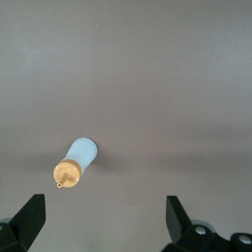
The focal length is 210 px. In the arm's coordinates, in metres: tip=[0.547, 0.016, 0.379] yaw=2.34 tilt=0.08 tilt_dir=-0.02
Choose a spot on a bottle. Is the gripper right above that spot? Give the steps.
Bottle: pixel (77, 163)
Spot straight below the gripper: (123, 122)
Error right in the image ≈ -0.089 m
Error up in the image ≈ -0.062 m
Image right, in the arm's axes = (cos(yaw), sin(yaw)) = (cos(2.34), sin(2.34)) = (-0.696, 0.718)
Image up, in the arm's axes = (-sin(yaw), cos(yaw)) = (-0.718, -0.696)
Move = error right × image right + error up × image up = -0.089 × (-0.696, 0.718) + (-0.062) × (-0.718, -0.696) = (0.106, -0.021) m
Target = tip + move = (0.547, 0.016) + (0.106, -0.021) = (0.653, -0.005) m
Length of the move = √(0.106² + (-0.021)²) = 0.108 m
Lined up (within 0.02 m)? 0.108 ≥ 0.02, so no
